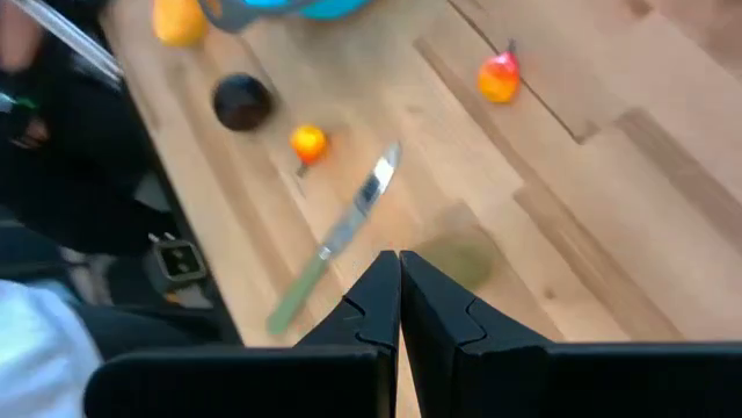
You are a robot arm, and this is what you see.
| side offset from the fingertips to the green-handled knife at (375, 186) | 0.6 cm to the left |
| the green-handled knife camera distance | 33.4 cm |
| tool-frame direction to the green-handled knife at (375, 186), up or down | down |
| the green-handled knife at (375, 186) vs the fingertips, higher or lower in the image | higher |
